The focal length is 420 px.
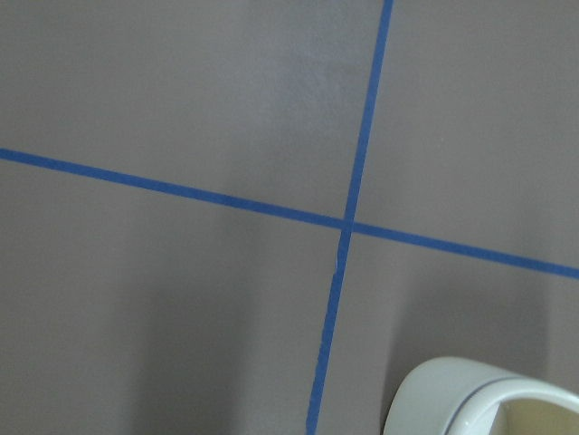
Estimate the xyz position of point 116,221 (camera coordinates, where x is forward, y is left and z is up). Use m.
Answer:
(0.391, 0.163, -0.005)

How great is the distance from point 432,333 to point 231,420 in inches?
7.81

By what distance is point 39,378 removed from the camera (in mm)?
367

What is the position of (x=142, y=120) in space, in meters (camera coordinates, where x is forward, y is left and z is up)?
(0.407, 0.144, 0.092)

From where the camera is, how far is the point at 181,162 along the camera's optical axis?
0.402 meters

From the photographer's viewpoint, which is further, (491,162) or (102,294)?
(491,162)

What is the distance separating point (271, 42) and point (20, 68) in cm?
24.9

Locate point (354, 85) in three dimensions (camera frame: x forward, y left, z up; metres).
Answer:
(0.422, -0.064, 0.131)

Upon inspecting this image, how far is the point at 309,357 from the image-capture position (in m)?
0.380

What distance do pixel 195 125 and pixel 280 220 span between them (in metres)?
0.125

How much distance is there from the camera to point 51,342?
372 millimetres

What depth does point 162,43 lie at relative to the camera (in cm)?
42.0

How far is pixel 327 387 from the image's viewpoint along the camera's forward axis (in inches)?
14.81

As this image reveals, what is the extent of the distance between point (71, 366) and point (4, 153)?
0.209 m

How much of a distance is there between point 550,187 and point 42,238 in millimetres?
491

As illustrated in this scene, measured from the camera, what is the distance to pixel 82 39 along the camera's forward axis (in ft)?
1.370

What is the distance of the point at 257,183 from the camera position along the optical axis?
1.319ft

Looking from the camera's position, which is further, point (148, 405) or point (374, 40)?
point (374, 40)

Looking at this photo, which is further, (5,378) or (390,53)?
(390,53)

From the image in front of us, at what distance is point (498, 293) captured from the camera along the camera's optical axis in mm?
396

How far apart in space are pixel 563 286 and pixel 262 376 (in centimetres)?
29.7
